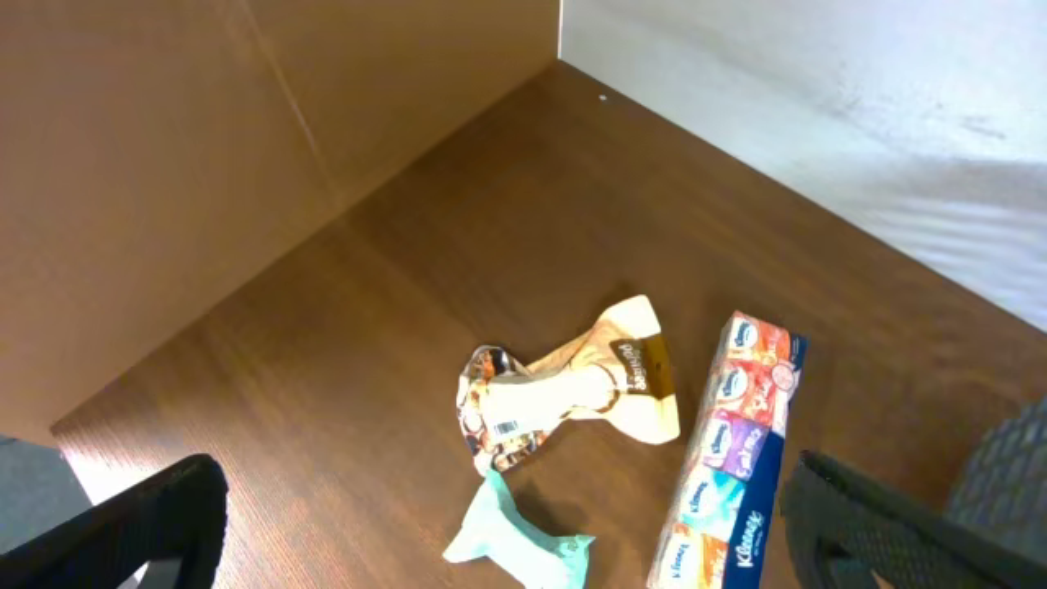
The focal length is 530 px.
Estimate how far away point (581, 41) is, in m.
0.78
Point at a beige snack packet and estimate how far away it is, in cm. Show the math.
Location: (601, 378)
Edges: (457, 403), (669, 366)
Size in pixels = sqrt((669 - 457)**2 + (403 - 366)**2) = 215 px
Physical size ~ 21.5 cm
Distance from the camera = focal length * physical size / size in pixels = 530 * 21.5 / 215 = 53.0 cm
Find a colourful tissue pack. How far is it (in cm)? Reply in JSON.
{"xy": [717, 524], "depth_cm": 43.2}
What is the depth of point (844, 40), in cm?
52.5
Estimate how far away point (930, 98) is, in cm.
50.6
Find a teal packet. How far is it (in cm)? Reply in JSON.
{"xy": [543, 558], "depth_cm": 43.1}
